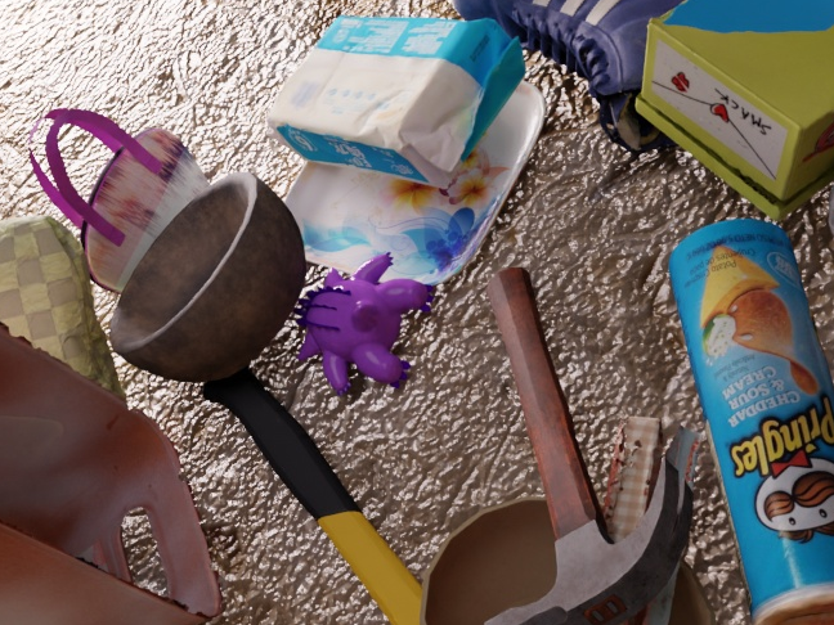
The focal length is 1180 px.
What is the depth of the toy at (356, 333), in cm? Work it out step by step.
Opposite edges: (386, 253), (387, 384)
True size ≈ 9.1 cm
Size in the image = √((387 - 386)² + (384 - 253)²) = 131 px
Distance = focal length · true size / size in the image = 1180 · 9.1 / 131 = 82.0 cm
